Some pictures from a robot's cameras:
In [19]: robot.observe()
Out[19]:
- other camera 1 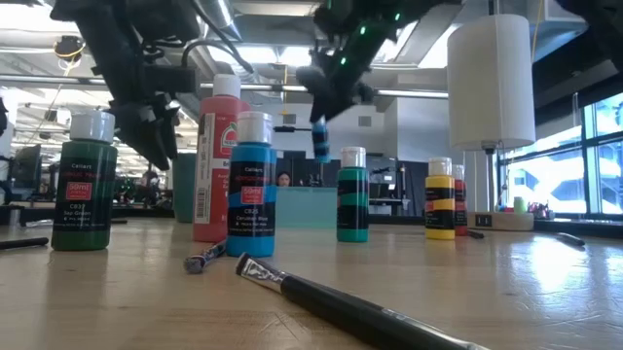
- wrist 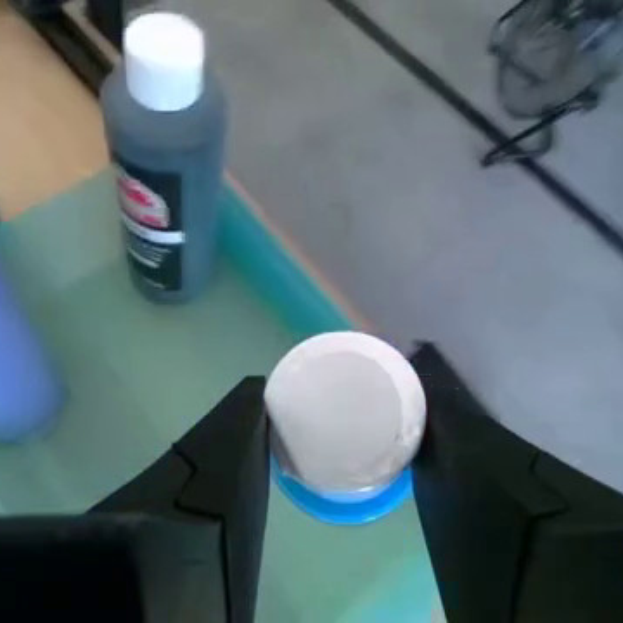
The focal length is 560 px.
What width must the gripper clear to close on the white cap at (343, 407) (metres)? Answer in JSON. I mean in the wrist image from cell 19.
{"value_m": 0.024}

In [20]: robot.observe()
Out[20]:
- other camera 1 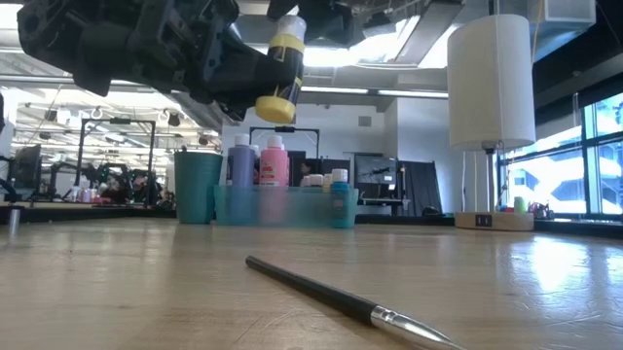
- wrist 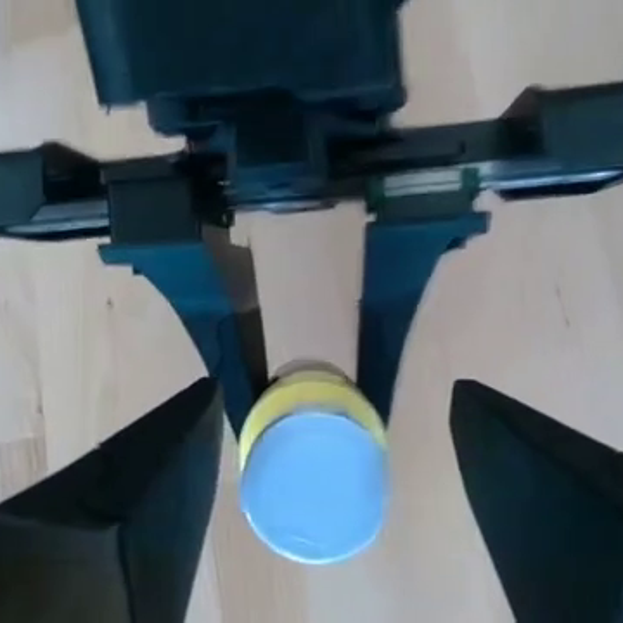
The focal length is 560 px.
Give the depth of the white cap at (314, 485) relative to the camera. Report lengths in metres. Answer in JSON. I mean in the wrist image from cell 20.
{"value_m": 0.097}

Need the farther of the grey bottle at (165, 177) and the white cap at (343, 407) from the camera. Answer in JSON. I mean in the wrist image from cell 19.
{"value": "grey bottle"}

